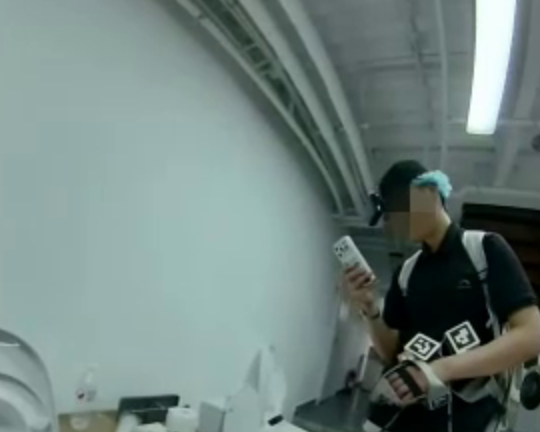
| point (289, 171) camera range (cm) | 244.6 |
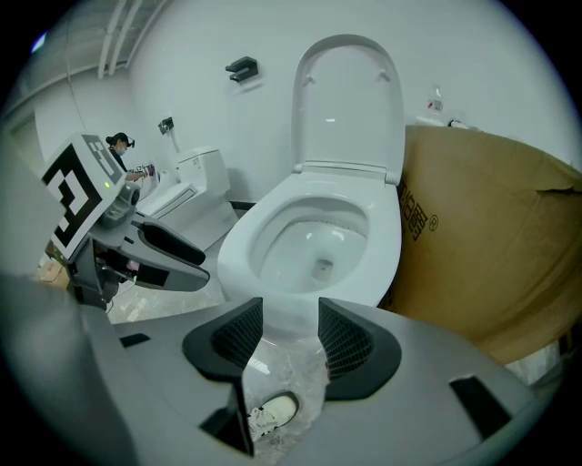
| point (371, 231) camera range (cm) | 23.8 |
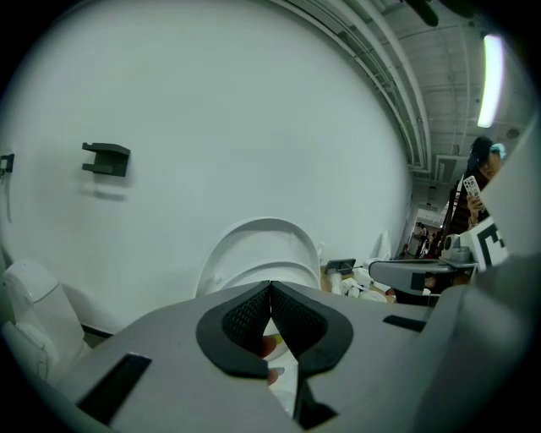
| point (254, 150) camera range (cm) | 48.2 |
